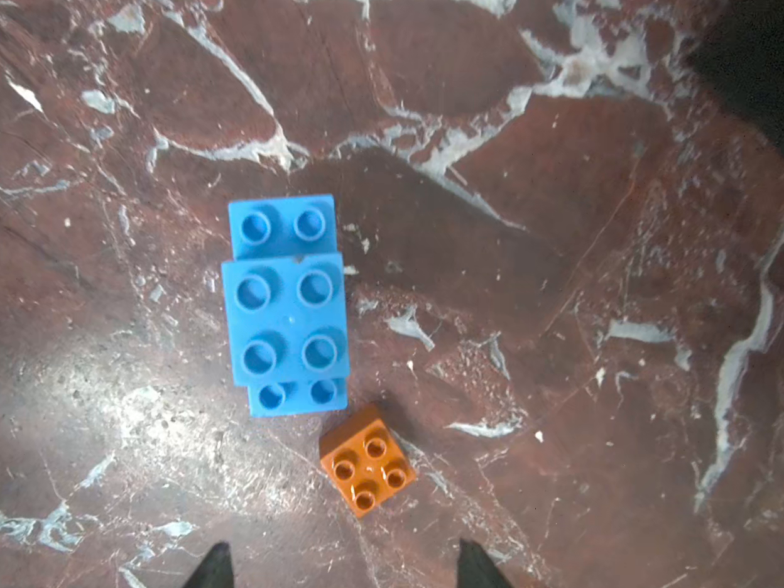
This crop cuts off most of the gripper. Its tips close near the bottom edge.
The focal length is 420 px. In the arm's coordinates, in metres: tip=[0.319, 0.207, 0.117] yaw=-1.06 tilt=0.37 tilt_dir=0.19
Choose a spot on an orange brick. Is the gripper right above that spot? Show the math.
Orange brick: at (368, 468)
Spot straight below the gripper: (319, 410)
Error right in the image ≈ 0.021 m
Error up in the image ≈ -0.018 m
Image right, in the arm's axes = (cos(yaw), sin(yaw)) = (cos(-1.06), sin(-1.06)) = (0.489, -0.872)
Image up, in the arm's axes = (-sin(yaw), cos(yaw)) = (0.872, 0.489)
Move = error right × image right + error up × image up = 0.021 × (0.489, -0.872) + (-0.018) × (0.872, 0.489) = (-0.005, -0.027) m
Target = tip + move = (0.319, 0.207) + (-0.005, -0.027) = (0.314, 0.180) m
Distance to move = √((-0.005)² + (-0.027)²) = 0.027 m
Lined up (within 0.02 m)? 0.027 ≥ 0.02, so no
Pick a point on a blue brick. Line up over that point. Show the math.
Blue brick: at (276, 227)
Spot straight below the gripper: (319, 410)
Error right in the image ≈ -0.016 m
Error up in the image ≈ 0.073 m
Image right, in the arm's axes = (cos(yaw), sin(yaw)) = (cos(-1.06), sin(-1.06)) = (0.489, -0.872)
Image up, in the arm's axes = (-sin(yaw), cos(yaw)) = (0.872, 0.489)
Move = error right × image right + error up × image up = -0.016 × (0.489, -0.872) + 0.073 × (0.872, 0.489) = (0.056, 0.050) m
Target = tip + move = (0.319, 0.207) + (0.056, 0.050) = (0.375, 0.257) m
Distance to move = √(0.056² + 0.050²) = 0.075 m
Already lined up (within 0.02 m)? 0.075 ≥ 0.02, so no
